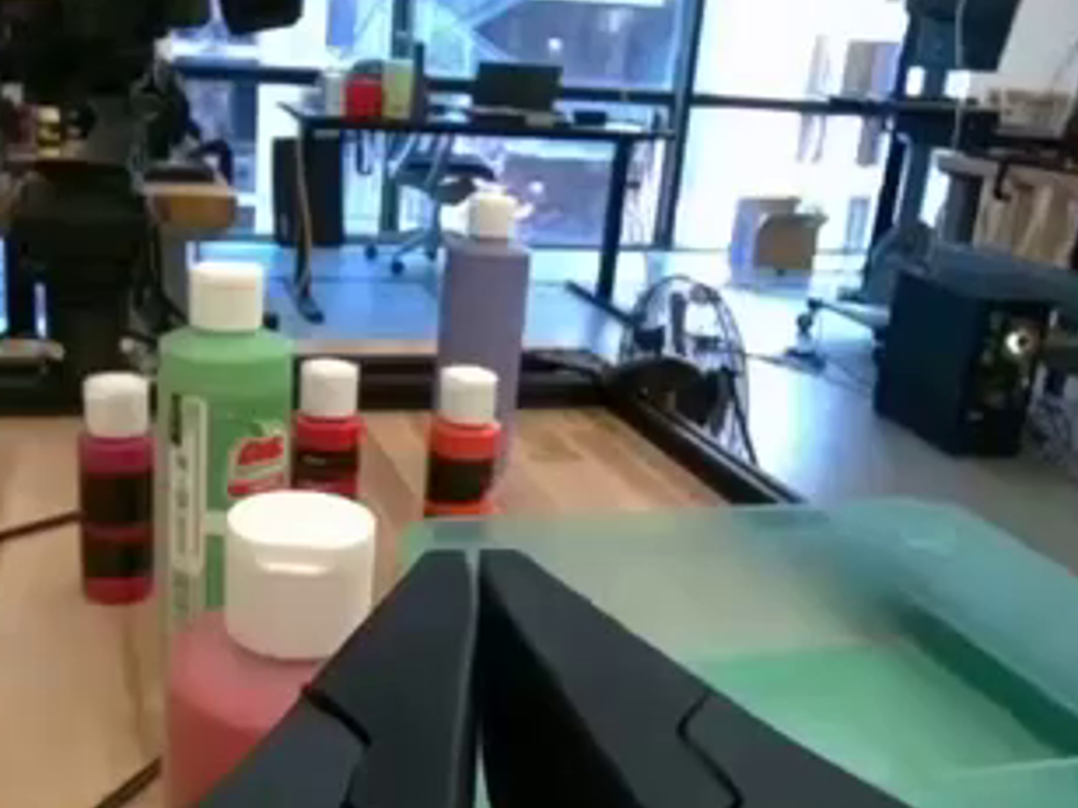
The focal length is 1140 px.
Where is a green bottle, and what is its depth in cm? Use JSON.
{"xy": [229, 358], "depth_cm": 40.9}
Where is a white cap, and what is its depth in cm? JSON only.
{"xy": [299, 533], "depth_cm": 20.1}
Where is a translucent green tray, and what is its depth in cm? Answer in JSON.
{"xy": [890, 631], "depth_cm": 50.8}
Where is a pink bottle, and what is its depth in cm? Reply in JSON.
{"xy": [250, 652], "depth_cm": 20.5}
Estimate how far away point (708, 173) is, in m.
5.182
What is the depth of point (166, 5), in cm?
50.7
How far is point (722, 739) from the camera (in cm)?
6.9
